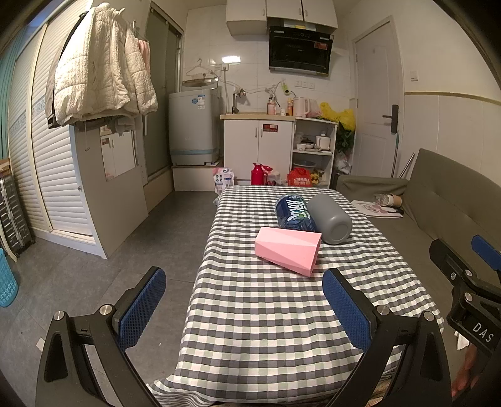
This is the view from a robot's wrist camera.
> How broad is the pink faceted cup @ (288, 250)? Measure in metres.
0.057 m
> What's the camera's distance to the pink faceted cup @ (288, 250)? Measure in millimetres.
271 mm
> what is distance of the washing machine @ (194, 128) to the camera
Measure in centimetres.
173.2 cm
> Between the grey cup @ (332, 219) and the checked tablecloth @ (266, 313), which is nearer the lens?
the checked tablecloth
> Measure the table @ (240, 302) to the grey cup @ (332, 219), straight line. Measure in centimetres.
21.7 cm
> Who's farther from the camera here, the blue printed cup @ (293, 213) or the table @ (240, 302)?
the blue printed cup
